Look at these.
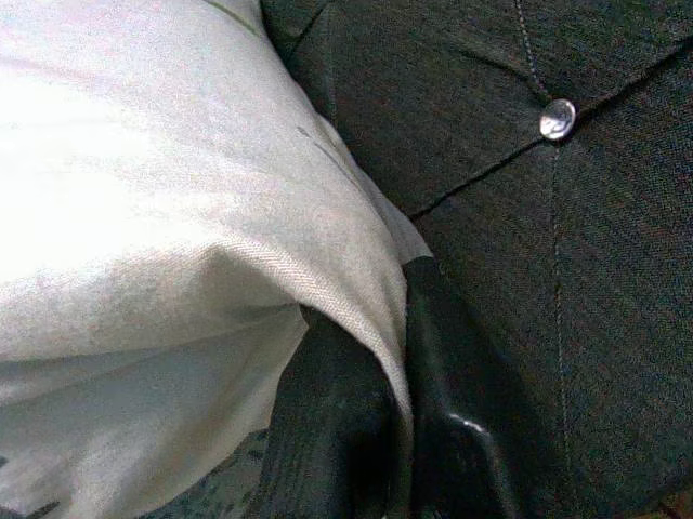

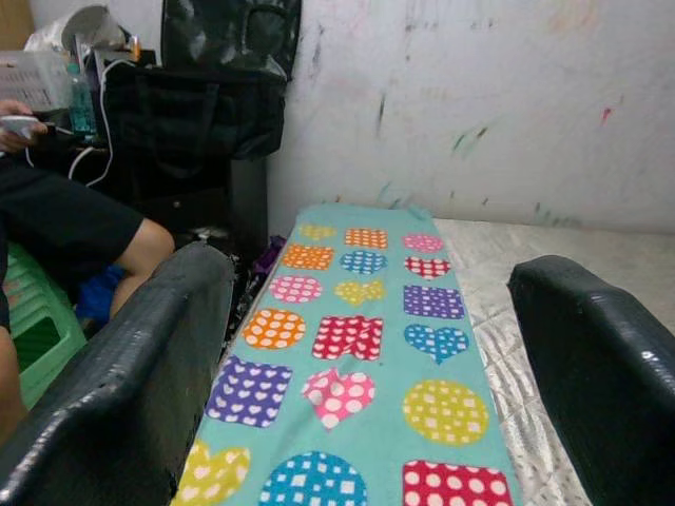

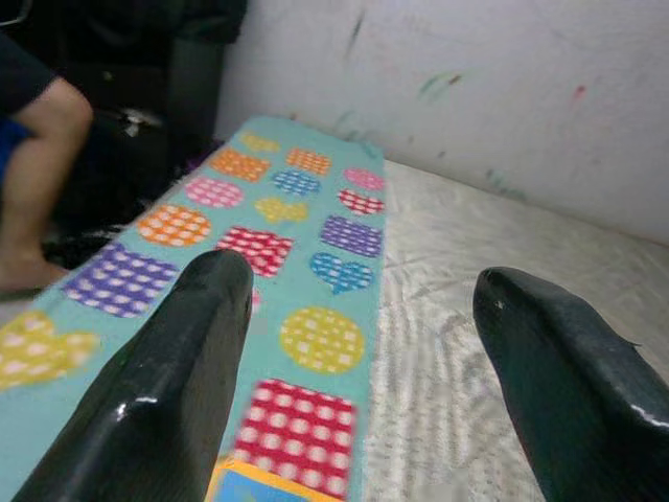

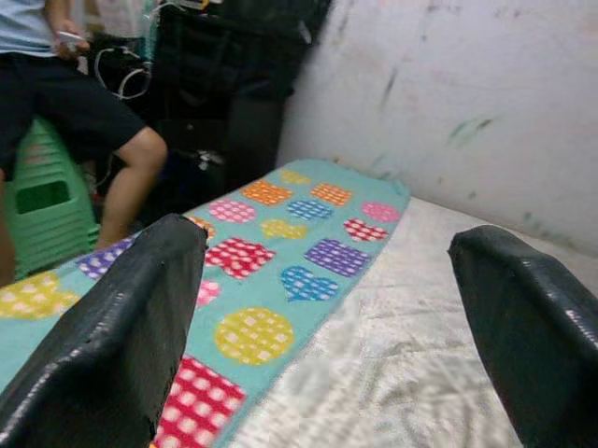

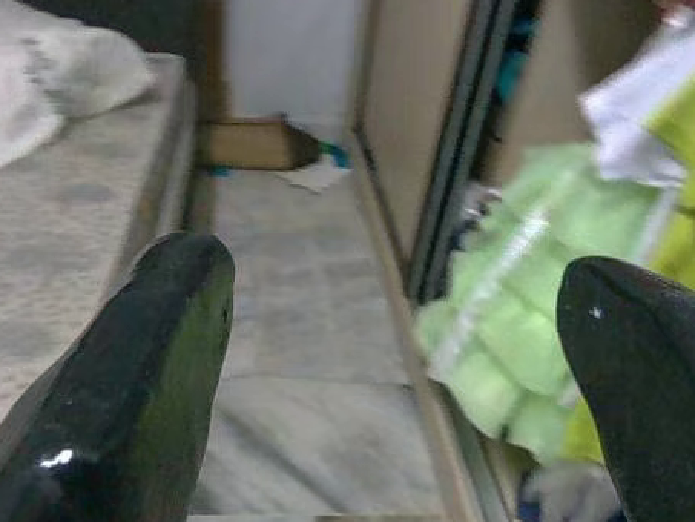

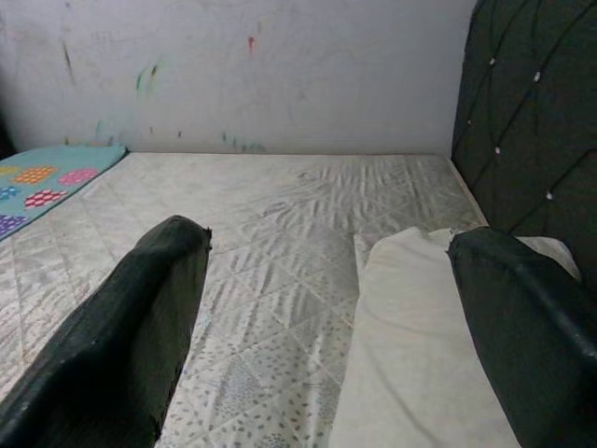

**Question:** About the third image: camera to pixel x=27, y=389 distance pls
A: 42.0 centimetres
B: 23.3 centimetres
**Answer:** A: 42.0 centimetres

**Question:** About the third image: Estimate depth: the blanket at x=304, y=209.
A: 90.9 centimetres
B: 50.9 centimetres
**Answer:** A: 90.9 centimetres

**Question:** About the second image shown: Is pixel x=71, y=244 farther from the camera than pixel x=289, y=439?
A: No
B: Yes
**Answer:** B: Yes

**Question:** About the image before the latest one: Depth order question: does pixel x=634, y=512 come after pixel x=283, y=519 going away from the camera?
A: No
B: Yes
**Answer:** A: No

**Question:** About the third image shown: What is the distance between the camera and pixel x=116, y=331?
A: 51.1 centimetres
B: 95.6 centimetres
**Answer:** A: 51.1 centimetres

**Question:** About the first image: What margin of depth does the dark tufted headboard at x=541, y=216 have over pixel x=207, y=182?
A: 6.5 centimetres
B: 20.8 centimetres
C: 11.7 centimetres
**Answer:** C: 11.7 centimetres

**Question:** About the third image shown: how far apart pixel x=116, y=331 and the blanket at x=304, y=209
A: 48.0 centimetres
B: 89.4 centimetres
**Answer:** A: 48.0 centimetres

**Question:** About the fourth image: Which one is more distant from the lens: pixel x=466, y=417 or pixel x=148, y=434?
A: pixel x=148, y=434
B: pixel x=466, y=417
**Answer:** B: pixel x=466, y=417

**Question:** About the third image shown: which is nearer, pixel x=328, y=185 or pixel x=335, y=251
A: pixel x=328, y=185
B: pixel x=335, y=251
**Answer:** B: pixel x=335, y=251

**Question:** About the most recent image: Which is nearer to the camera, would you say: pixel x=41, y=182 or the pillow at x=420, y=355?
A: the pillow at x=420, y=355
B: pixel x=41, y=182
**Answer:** A: the pillow at x=420, y=355

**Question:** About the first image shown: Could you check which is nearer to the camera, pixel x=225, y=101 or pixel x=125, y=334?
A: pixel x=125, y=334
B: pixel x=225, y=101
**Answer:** A: pixel x=125, y=334

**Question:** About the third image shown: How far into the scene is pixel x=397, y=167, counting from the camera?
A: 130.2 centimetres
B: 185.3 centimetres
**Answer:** A: 130.2 centimetres

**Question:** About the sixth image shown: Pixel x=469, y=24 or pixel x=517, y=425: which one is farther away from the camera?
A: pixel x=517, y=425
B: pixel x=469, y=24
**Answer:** B: pixel x=469, y=24

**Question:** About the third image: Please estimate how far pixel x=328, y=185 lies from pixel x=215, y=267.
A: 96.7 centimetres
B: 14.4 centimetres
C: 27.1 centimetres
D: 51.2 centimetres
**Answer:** A: 96.7 centimetres

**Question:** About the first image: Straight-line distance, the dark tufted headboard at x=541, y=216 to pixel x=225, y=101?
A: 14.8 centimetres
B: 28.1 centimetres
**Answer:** A: 14.8 centimetres

